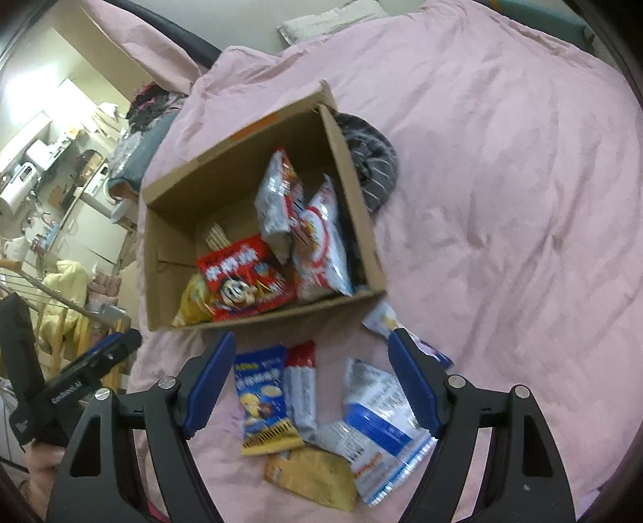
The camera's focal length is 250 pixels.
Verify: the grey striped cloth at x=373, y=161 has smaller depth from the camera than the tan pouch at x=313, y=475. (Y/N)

N

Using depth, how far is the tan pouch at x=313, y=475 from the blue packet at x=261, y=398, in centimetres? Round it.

9 centimetres

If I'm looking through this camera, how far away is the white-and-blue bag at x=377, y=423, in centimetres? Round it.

14 centimetres

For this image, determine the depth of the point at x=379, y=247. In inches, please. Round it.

11 inches

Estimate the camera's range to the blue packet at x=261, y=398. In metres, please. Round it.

0.21 metres

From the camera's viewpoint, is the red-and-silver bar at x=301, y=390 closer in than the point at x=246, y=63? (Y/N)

Y

